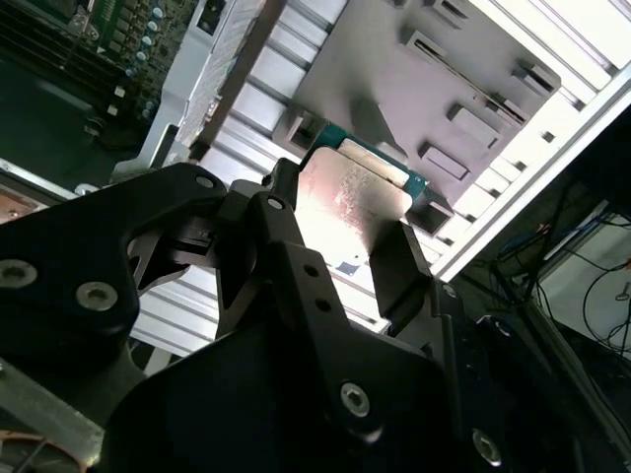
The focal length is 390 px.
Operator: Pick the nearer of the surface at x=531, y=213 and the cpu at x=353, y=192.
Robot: The cpu at x=353, y=192 is in front.
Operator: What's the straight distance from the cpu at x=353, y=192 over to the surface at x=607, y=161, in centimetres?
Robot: 134.3 cm
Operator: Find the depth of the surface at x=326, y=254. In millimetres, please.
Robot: Maybe 158 mm.
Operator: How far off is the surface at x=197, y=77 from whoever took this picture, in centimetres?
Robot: The surface at x=197, y=77 sits about 22.4 cm away.
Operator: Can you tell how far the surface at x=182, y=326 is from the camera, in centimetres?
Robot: Depth: 56.1 cm.
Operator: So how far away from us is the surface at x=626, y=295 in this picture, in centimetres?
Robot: It's roughly 144.0 cm from the lens.
